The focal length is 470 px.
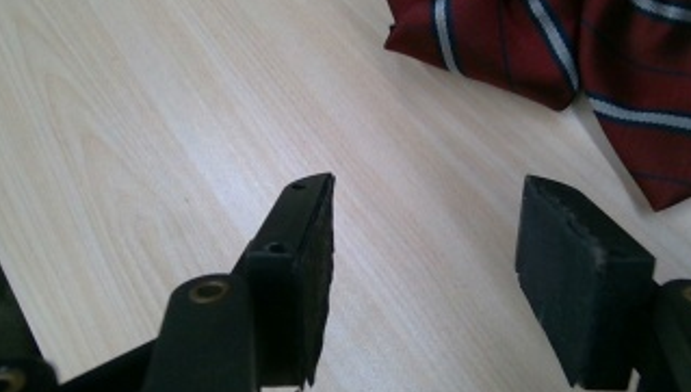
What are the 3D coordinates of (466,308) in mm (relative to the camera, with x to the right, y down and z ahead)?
(42, 39, 162)

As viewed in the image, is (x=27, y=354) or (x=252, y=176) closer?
(x=252, y=176)

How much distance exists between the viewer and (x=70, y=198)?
0.733ft

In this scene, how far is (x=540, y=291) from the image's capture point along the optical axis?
0.09m

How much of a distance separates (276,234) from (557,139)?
0.12 metres

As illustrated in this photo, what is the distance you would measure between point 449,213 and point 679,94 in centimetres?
8.4

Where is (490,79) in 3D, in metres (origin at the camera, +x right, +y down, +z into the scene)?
(0.049, -0.039, 0.153)

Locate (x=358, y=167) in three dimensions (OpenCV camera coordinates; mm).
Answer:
(5, -11, 181)

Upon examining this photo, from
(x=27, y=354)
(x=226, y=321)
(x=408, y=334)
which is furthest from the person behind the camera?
(x=27, y=354)

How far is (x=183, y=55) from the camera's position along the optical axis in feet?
0.70

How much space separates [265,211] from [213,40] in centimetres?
8.2

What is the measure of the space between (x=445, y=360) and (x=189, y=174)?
12.7 cm

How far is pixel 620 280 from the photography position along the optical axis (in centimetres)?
6.6

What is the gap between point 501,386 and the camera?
15.6 centimetres

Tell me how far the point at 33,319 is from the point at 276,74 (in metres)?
0.15

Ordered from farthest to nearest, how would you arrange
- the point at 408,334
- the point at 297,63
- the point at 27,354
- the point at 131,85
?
the point at 27,354 → the point at 131,85 → the point at 297,63 → the point at 408,334

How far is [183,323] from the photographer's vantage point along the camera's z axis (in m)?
0.06

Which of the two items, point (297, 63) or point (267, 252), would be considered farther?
point (297, 63)

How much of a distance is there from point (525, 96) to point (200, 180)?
0.13 metres

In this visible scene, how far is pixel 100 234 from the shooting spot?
215mm

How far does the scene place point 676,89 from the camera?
143 millimetres

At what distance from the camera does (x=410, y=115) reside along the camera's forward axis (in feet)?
0.58
